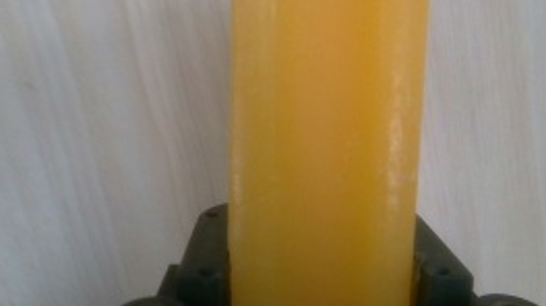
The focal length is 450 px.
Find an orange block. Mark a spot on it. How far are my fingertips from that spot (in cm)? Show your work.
Where the fingertips would meet: pixel (299, 232), depth ≈ 11.2 cm
Orange block: pixel (327, 166), depth ≈ 7.1 cm
Ahead = object depth - fingertip depth = 7.1 - 11.2 = -4.1 cm
Right of the fingertips ≈ 0.1 cm
Down from the fingertips ≈ -1.3 cm
Distance = √(ahead² + right² + down²) = √((-4.1)² + 0.1² + (-1.3)²) = 4.3 cm
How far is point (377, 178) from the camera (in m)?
0.072
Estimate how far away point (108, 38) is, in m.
0.140
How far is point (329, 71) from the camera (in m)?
0.068
